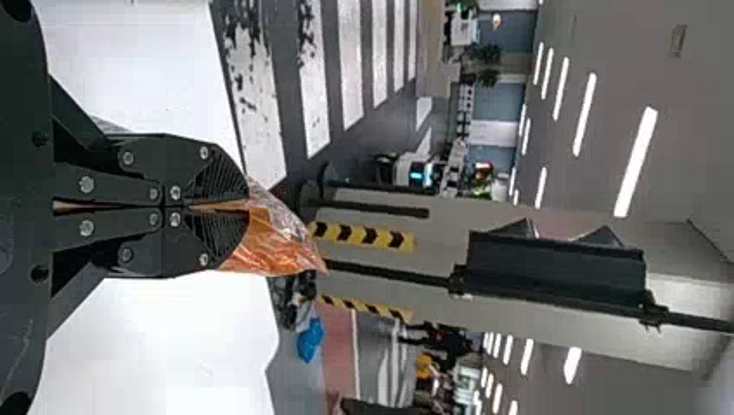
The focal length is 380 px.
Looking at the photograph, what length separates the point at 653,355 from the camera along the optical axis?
7.827 ft

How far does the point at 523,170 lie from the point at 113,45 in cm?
1239.3

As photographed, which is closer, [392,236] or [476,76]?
[392,236]

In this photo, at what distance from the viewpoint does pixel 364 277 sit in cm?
281.5

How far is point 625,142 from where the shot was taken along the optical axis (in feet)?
13.322

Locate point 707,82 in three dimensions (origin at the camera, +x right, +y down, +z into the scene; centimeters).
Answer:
(245.5, -89.6, 269.0)

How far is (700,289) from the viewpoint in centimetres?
209.2

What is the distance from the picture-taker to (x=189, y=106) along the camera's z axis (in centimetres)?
55.9

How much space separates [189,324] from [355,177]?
325.2 cm

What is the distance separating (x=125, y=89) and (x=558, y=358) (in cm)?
674.4

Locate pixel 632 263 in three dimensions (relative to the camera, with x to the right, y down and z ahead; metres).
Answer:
(1.099, 0.241, 1.540)

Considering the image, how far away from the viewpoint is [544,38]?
428.41 inches

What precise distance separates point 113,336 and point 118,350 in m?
0.024

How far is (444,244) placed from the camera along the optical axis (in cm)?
256.7

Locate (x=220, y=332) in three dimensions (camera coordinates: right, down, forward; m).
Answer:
(-0.272, 0.237, 0.694)

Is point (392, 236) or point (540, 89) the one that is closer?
point (392, 236)

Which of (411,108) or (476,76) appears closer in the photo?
(411,108)

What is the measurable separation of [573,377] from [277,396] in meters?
4.161

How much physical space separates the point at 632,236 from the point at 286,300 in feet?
7.908

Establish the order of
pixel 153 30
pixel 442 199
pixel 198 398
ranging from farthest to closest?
pixel 442 199
pixel 198 398
pixel 153 30

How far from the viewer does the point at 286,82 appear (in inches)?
89.99

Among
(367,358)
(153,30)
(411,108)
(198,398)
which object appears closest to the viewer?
(153,30)

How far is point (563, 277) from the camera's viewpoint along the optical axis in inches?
63.94
